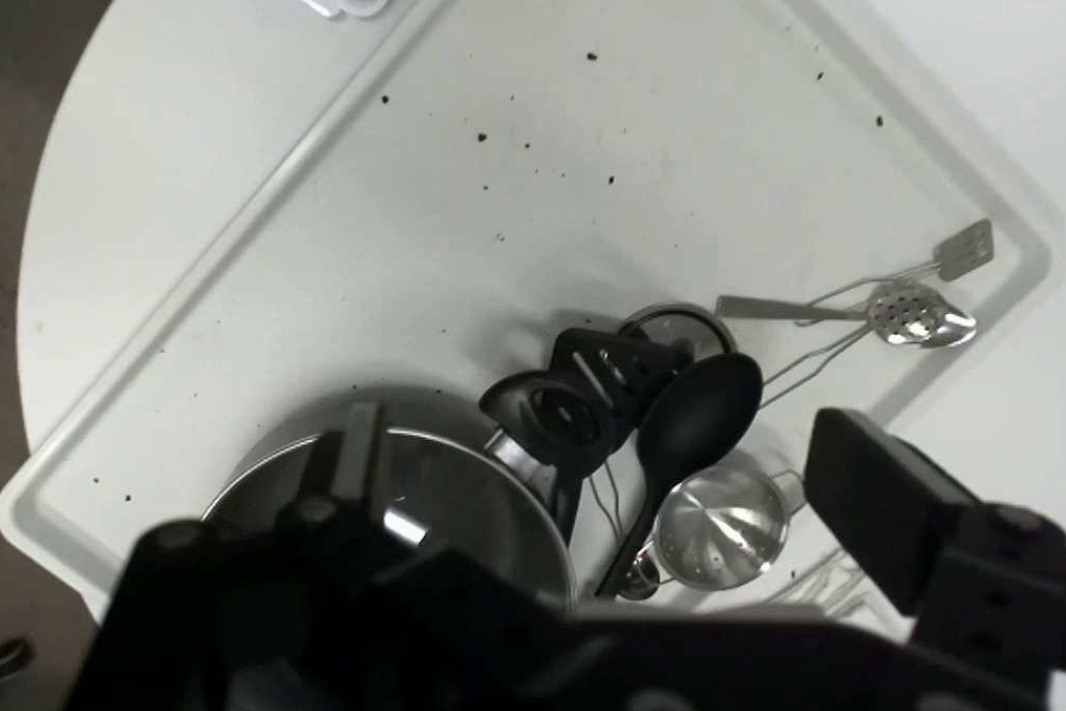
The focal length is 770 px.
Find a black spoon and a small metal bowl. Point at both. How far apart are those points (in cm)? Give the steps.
Black spoon: at (701, 413), depth: about 51.5 cm
Small metal bowl: at (722, 528), depth: about 55.2 cm
Difference across the image: about 9.0 cm
Depth difference = 55.2 - 51.5 = 3.7 cm
Distance = sqrt(difference across the image^2 + depth difference^2) = sqrt(9.0^2 + 3.7^2) = 9.7 cm
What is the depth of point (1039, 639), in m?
0.085
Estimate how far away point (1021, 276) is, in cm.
55.1
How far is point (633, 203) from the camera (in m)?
0.544
